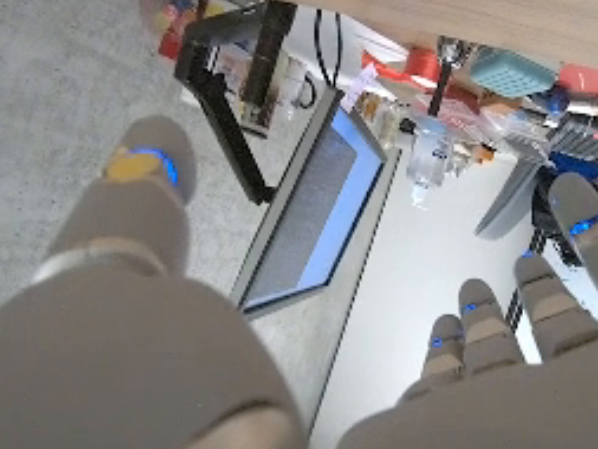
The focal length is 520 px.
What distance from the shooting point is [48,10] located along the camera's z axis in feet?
3.711

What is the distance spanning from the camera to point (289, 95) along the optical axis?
4.890ft

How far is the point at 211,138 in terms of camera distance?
1.546m

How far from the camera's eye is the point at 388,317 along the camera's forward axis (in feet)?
8.024

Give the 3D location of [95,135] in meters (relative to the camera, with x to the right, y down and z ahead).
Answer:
(-0.438, -0.181, 1.282)

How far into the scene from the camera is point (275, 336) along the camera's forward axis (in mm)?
2131

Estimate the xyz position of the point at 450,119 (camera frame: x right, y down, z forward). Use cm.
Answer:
(31.8, -20.0, 105.1)

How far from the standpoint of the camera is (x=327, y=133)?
2.667ft

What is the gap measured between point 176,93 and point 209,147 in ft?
0.608

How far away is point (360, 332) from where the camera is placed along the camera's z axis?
2.523m

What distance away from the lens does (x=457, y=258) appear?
2286 millimetres

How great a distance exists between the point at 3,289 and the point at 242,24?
75.8 cm

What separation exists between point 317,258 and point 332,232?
0.208 feet

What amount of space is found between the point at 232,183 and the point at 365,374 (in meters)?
1.242

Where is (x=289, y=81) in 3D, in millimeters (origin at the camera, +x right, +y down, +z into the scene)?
(-13, -361, 1480)

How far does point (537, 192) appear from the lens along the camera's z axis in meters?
1.602

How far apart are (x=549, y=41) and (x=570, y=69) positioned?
0.179m
